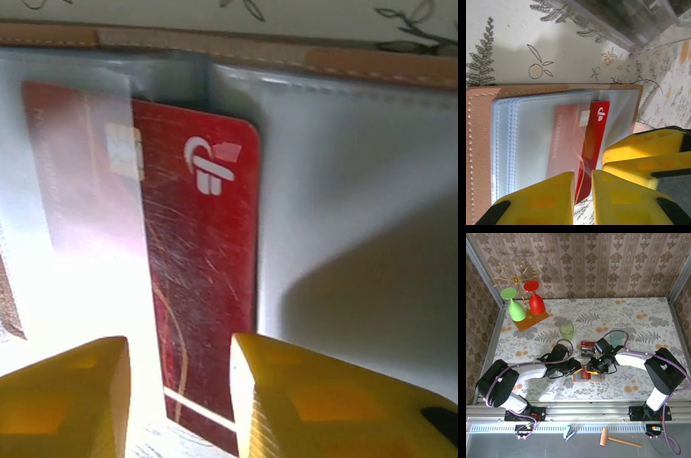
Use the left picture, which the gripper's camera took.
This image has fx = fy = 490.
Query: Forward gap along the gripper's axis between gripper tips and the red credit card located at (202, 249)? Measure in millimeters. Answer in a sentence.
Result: Along the tool axis, the red credit card located at (202, 249) sits beyond the tool tip by 8 mm.
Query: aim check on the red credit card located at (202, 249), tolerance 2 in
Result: Yes
